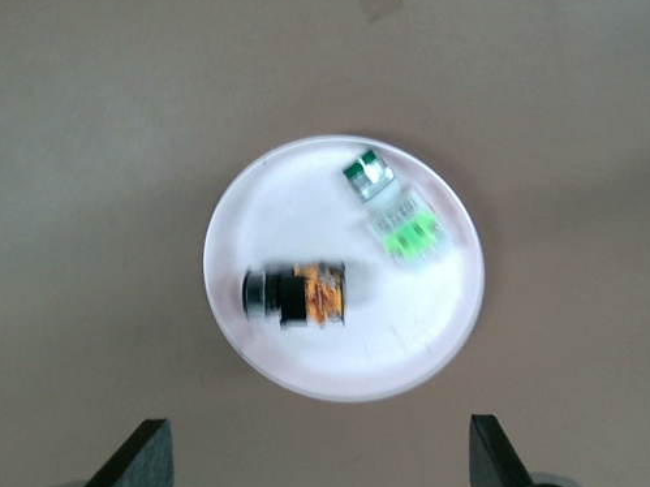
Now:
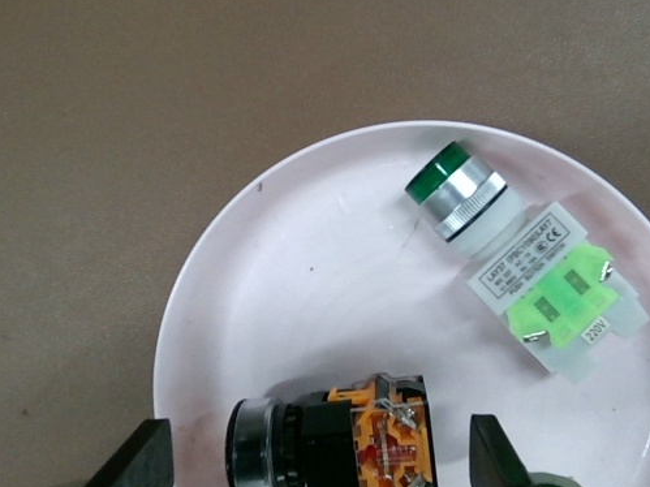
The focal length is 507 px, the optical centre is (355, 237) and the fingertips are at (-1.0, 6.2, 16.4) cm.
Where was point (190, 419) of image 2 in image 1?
[222, 277]
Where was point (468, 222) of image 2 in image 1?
[372, 195]
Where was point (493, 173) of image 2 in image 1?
[387, 169]
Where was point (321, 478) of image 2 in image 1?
[288, 310]
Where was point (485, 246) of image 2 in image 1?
[380, 208]
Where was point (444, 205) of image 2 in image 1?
[362, 184]
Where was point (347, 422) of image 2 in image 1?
[302, 286]
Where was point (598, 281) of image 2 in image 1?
[430, 232]
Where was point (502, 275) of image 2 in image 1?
[383, 225]
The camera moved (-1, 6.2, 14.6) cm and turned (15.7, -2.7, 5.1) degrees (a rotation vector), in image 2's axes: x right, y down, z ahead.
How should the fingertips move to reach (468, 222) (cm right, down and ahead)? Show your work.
Match in image 1: (372, 195)
Lens distortion: small
With the camera's turn undone = (372, 195) rotated by (-15.7, 2.7, -5.1) degrees = (399, 333)
Disparity in y = 333 - 222 = 111 px
Pixels from centre = 333 - 237 = 96 px
Depth = (focal length * move down - pixels from centre * move ahead) / disparity = (507 * 6.2 - 96 * 14.6) / 111 = (3143.4 - 1401.6) / 111 = 1741.8 / 111 = 15.7 cm
Right of the camera = (x - centre x) * depth / focal length = (468 - 355) * 15.7 / 507 = 3.5 cm
Down from the camera = (y - centre y) * depth / focal length = (222 - 237) * 15.7 / 507 = -0.5 cm
From the fingertips = (right, down, depth) - fingertips = (3.5, -0.5, 15.7) - (-1.0, 6.2, 16.4) = (4.5, -6.7, -0.7) cm
Would the fingertips close on that exact spot? no
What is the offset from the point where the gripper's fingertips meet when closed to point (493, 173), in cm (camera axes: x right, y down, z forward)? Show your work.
Match in image 1: (387, 169)
Lens distortion: small
With the camera's turn undone = (387, 169) rotated by (-15.7, 2.7, -5.1) degrees = (411, 305)
Disparity in y = 305 - 173 = 132 px
Pixels from centre = 305 - 237 = 68 px
Depth = (focal length * move down - pixels from centre * move ahead) / disparity = (507 * 6.2 - 68 * 14.6) / 132 = (3143.4 - 992.8) / 132 = 2150.6 / 132 = 16.3 cm
Right of the camera = (x - centre x) * depth / focal length = (493 - 355) * 16.3 / 507 = 4.4 cm
Down from the camera = (y - centre y) * depth / focal length = (173 - 237) * 16.3 / 507 = -2.1 cm
From the fingertips = (right, down, depth) - fingertips = (4.4, -2.1, 16.3) - (-1.0, 6.2, 16.4) = (5.4, -8.3, -0.1) cm
Would the fingertips close on that exact spot? no
